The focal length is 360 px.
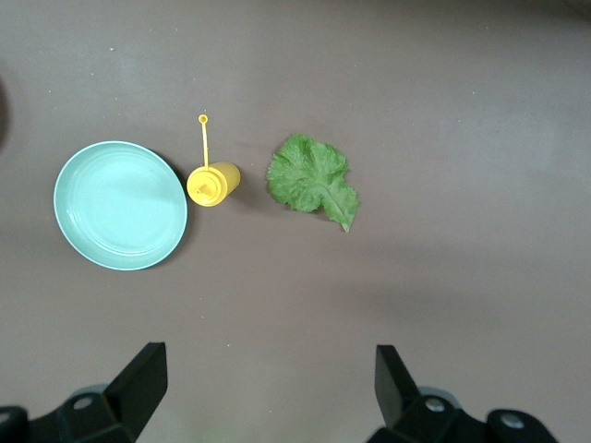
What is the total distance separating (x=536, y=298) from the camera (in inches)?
23.65

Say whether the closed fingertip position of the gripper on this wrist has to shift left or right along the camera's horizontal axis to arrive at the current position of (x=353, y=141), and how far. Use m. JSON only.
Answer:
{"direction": "right", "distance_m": 0.096}

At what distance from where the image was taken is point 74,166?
52.9 centimetres

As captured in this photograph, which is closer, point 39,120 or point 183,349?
point 39,120

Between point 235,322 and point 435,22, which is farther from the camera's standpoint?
point 235,322

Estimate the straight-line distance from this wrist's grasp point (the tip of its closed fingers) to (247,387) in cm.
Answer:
52.5

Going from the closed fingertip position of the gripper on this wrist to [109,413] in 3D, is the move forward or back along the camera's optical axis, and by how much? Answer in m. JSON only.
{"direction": "back", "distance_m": 0.058}

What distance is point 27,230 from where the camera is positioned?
0.566m

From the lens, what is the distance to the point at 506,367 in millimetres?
627

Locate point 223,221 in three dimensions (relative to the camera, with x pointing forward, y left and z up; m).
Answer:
(0.569, 0.119, 0.003)

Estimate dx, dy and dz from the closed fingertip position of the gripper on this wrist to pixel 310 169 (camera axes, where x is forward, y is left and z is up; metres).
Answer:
(0.369, -0.030, 0.140)

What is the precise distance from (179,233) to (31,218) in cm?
24.2

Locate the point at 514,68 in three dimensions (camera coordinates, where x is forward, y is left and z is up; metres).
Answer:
(0.527, -0.323, 0.230)

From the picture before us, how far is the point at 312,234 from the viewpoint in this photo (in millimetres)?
575

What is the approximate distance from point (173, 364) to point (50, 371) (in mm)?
214

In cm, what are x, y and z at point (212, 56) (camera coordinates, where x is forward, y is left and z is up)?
(52.0, 12.4, 24.4)

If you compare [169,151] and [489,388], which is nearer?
[169,151]

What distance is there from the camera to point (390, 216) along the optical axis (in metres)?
0.570

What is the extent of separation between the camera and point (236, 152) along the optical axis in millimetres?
549

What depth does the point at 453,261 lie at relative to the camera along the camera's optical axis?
1.923 ft

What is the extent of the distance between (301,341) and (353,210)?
0.793ft

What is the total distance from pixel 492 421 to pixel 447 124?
52.1cm

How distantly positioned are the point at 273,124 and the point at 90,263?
37.4 centimetres

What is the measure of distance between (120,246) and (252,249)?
0.689 ft

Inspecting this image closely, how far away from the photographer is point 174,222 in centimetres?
55.5
